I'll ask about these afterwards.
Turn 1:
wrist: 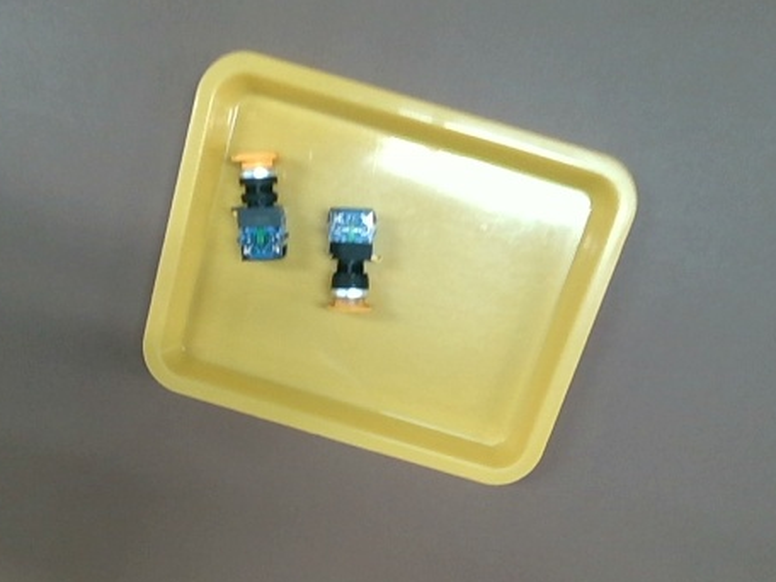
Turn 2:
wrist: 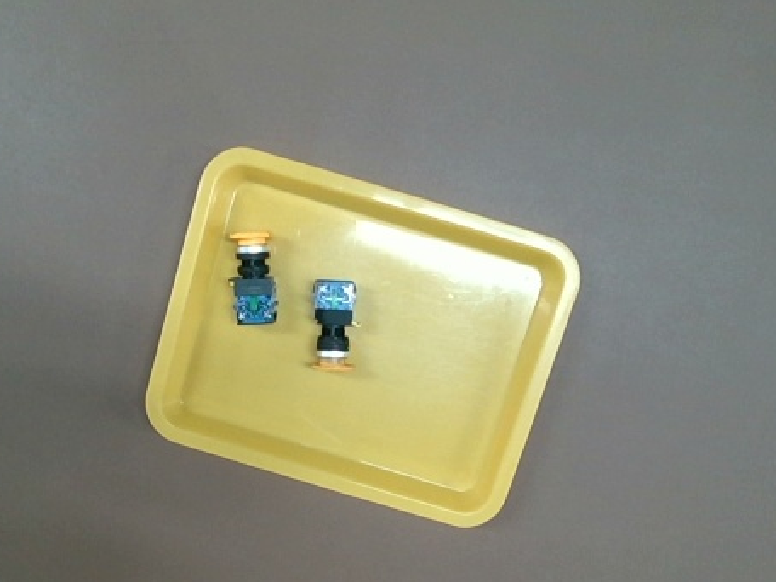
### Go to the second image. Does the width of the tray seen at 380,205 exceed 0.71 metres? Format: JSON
{"estimate": false}

